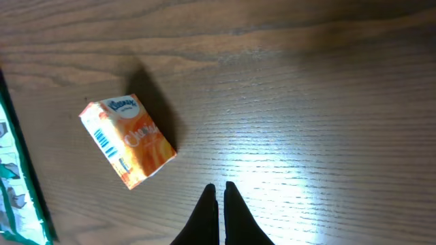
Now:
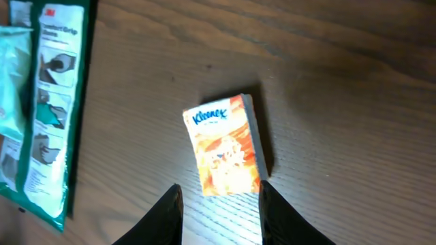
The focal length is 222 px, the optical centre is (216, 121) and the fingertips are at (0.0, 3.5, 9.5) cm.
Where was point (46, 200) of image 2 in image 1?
[35, 234]
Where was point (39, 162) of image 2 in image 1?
[16, 208]
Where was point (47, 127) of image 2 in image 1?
[9, 181]
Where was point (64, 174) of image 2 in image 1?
[35, 211]
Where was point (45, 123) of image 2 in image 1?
[7, 178]
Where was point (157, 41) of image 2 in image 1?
[49, 91]
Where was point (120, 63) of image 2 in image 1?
[36, 116]
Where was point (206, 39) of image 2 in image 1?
[75, 79]
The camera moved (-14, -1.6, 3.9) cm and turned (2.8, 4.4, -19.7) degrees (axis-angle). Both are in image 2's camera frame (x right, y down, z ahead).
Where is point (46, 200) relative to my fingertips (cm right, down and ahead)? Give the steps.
In image 1: (35, 234)
Lens distortion: small
Without the rotation = (35, 234) rotated by (-2.8, -4.4, 19.7) degrees = (-33, 179)
Disparity in x = -33 - 46 = -79 px
Pixels from centre = -33 - 216 = -249 px
Depth = (focal length × move right - pixels from centre × move ahead) / disparity = (222 × (-14) - (-249) × 3.9) / (-79) = (-3108 - (-971.1)) / (-79) = -2136.9 / (-79) = 27.0 cm
Right of the camera ≈ -20.9 cm
Down from the camera ≈ 9.8 cm
From the fingertips = (right, down, depth) - fingertips = (-20.9, 9.8, 27.0) - (0.0, 3.5, 9.5) = (-20.9, 6.3, 17.5) cm
Between the fingers? no
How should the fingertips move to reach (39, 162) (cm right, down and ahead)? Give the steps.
In image 1: (16, 208)
Lens distortion: small
Without the rotation = (16, 208) rotated by (-2.8, -4.4, 19.7) degrees = (-42, 145)
Disparity in x = -42 - 39 = -81 px
Pixels from centre = -42 - 216 = -258 px
Depth = (focal length × move right - pixels from centre × move ahead) / disparity = (222 × (-14) - (-258) × 3.9) / (-81) = (-3108 - (-1006.2)) / (-81) = -2101.8 / (-81) = 25.9 cm
Right of the camera ≈ -20.9 cm
Down from the camera ≈ 4.8 cm
From the fingertips = (right, down, depth) - fingertips = (-20.9, 4.8, 25.9) - (0.0, 3.5, 9.5) = (-20.9, 1.3, 16.4) cm
Between the fingers? no
